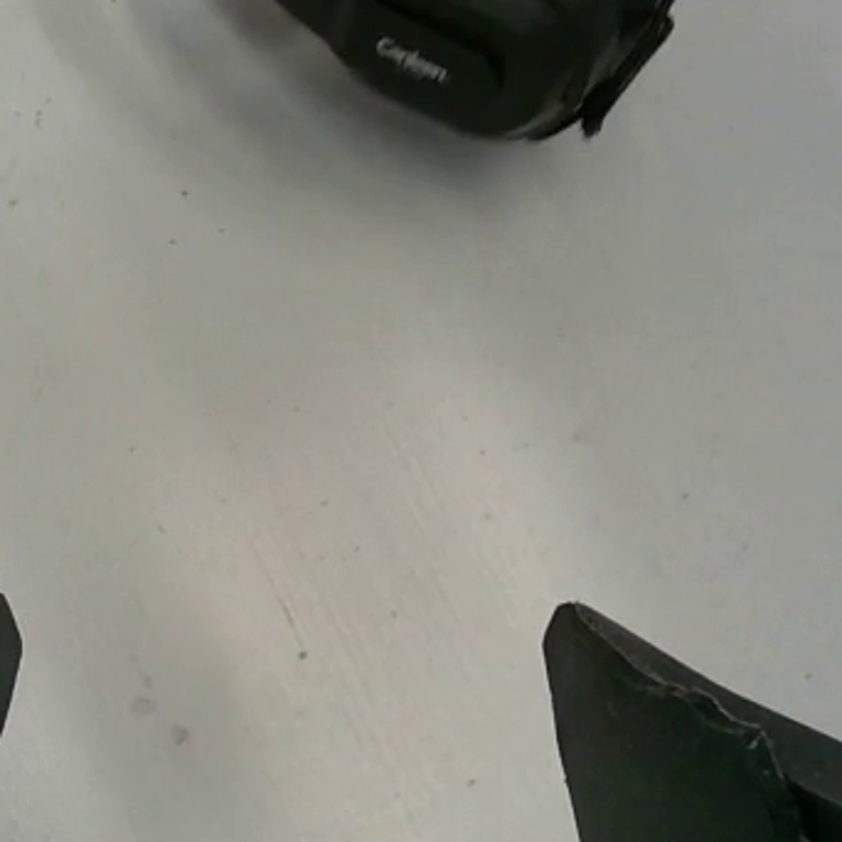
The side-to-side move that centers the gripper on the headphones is 5.8 cm right.
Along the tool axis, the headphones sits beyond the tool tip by 20.0 cm.
